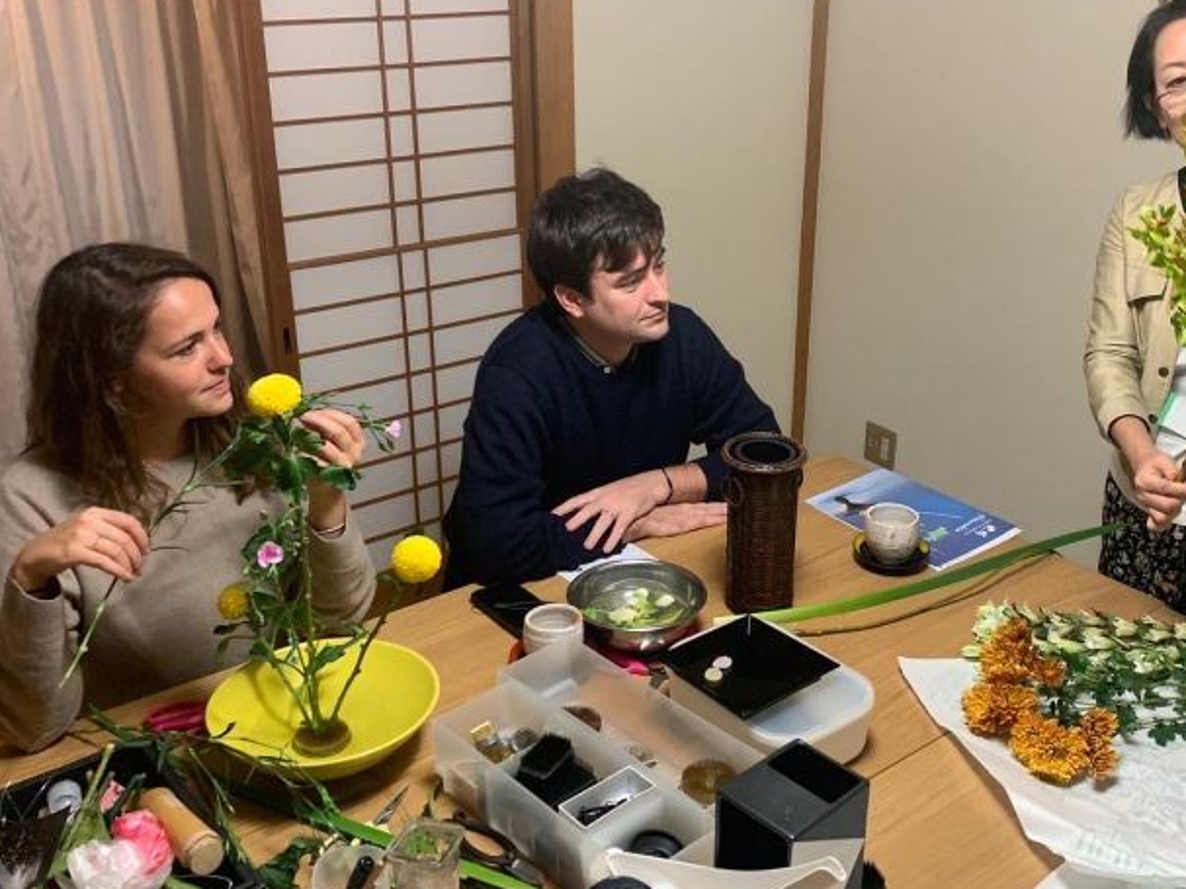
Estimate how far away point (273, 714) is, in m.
1.407
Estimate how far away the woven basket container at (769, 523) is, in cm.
170.8
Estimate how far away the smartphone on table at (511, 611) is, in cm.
170.1
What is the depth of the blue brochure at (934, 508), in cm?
205.1
